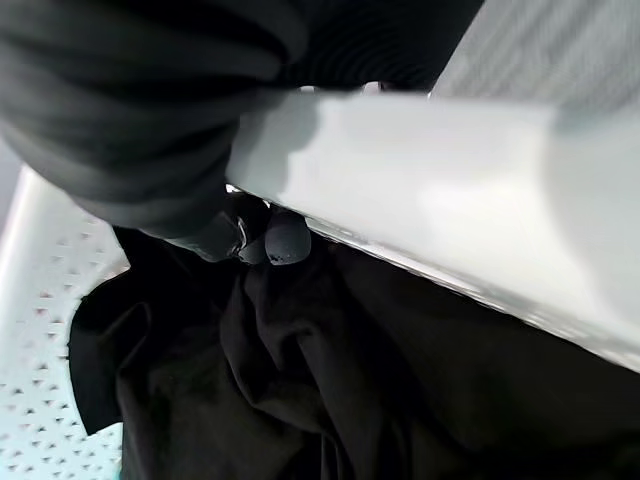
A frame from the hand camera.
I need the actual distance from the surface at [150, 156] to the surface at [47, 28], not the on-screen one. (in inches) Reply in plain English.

Roughly 1.0 inches.

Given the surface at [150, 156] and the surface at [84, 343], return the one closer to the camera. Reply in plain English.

The surface at [150, 156] is nearer.

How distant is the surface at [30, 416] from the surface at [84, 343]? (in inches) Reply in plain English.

They're about 3.6 inches apart.

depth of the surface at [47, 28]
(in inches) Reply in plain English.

It's 1.5 inches away.

